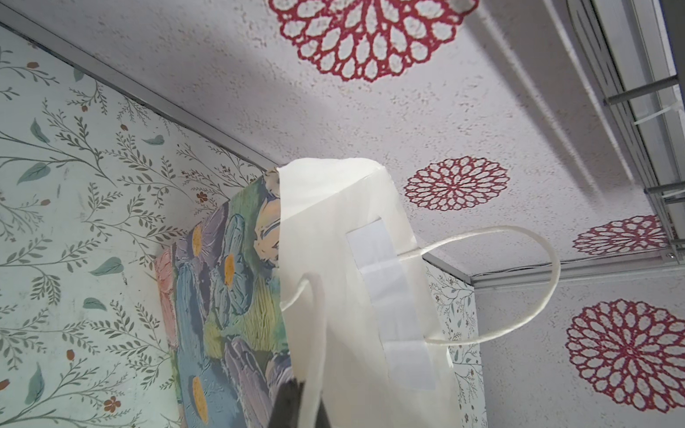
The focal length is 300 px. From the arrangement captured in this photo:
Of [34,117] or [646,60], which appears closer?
[34,117]

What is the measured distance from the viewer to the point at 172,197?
366 millimetres

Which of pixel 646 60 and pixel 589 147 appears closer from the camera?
pixel 646 60

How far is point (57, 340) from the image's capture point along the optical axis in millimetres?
249

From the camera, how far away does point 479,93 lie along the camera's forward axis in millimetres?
407

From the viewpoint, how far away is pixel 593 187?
56.2 centimetres

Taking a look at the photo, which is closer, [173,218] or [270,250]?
[270,250]

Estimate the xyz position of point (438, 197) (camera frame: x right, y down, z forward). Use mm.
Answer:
(181, -29, 607)

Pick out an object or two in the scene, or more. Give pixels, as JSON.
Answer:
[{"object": "cord handle", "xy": [319, 334]}]

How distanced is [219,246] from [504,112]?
0.403m

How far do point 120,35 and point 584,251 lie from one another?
3.208ft

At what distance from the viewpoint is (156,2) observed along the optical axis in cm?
31.1

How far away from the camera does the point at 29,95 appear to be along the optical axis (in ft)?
0.935

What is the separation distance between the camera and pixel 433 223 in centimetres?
70.1

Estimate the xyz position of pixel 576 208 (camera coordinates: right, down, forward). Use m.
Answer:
(0.430, -0.008, 0.619)

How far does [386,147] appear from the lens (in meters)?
0.494

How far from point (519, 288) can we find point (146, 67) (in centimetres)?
98.5

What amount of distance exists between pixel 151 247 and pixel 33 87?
207mm
